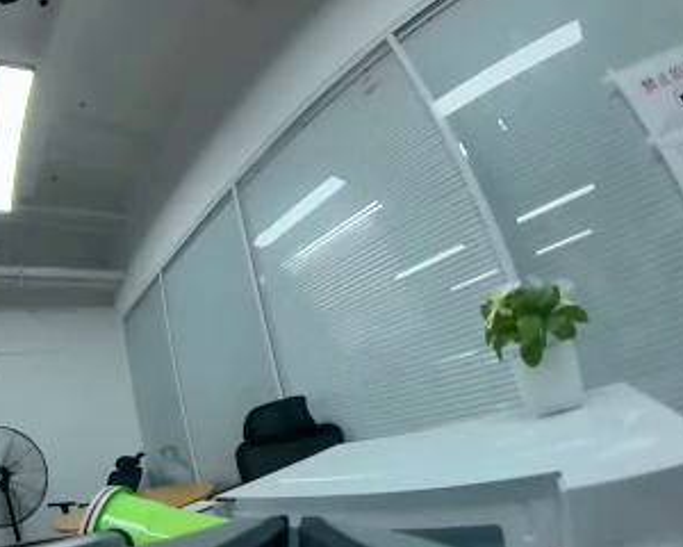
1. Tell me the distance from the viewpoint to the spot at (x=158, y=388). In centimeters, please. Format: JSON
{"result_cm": 234.2}
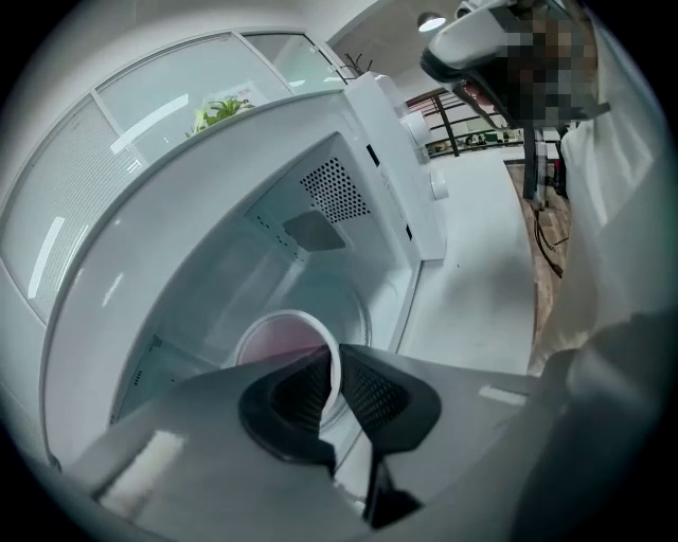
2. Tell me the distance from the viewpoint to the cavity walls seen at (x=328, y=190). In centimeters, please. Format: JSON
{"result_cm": 15.8}
